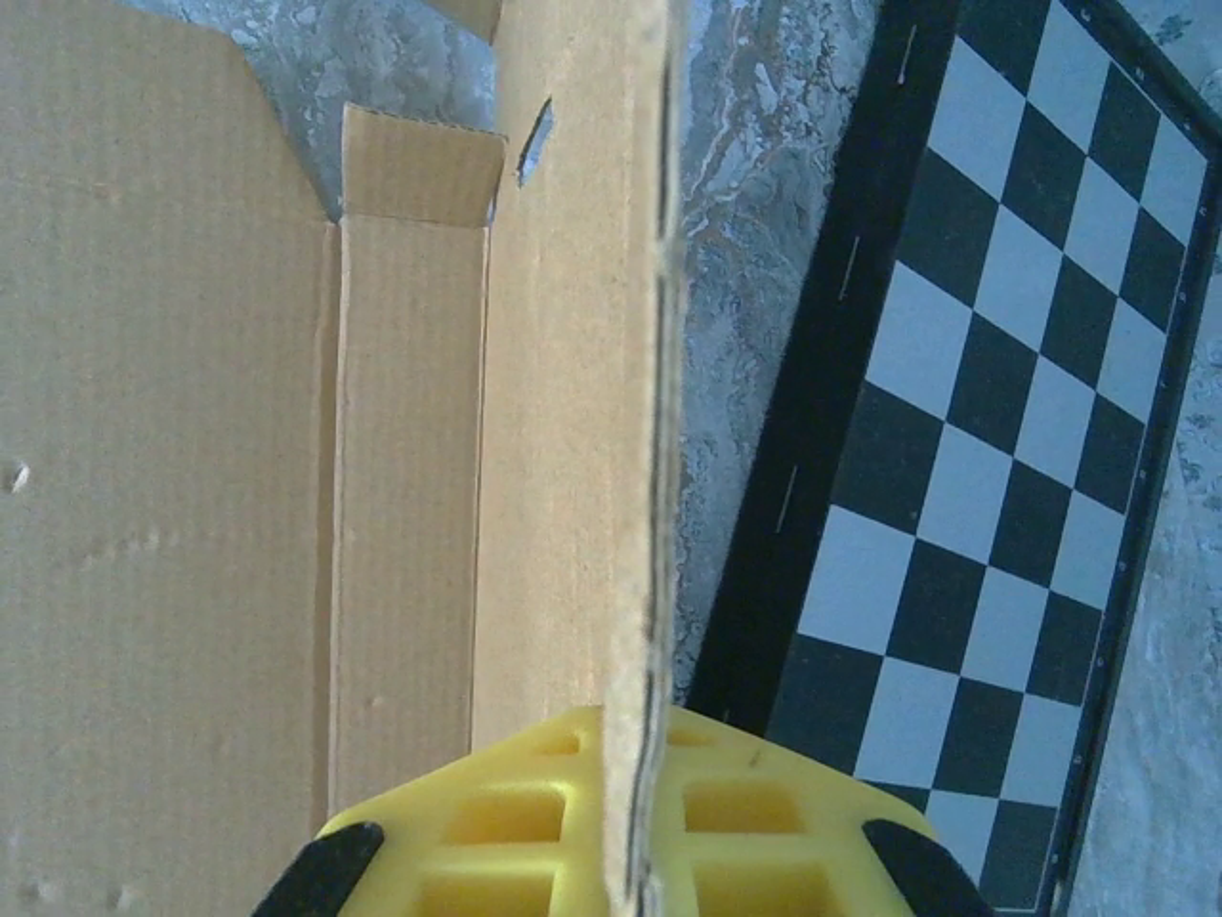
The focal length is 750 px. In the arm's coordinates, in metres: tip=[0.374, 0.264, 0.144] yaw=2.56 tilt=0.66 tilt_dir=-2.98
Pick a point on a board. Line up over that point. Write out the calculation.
Board: at (974, 497)
Spot straight below the gripper: (401, 597)
Error right in the picture ~ 0.188 m
Error up in the picture ~ 0.018 m
Picture right, in the arm's axes = (cos(yaw), sin(yaw)) = (cos(2.56), sin(2.56)) = (-0.836, 0.549)
Picture up, in the arm's axes = (-sin(yaw), cos(yaw)) = (-0.549, -0.836)
Move = error right * picture right + error up * picture up = 0.188 * (-0.836, 0.549) + 0.018 * (-0.549, -0.836) = (-0.167, 0.088) m
New position = tip + move = (0.374, 0.264) + (-0.167, 0.088) = (0.207, 0.352) m
Distance to move = sqrt((-0.167)**2 + 0.088**2) = 0.189 m
Lined up to begin with (within 0.02 m)? 0.189 >= 0.02, so no
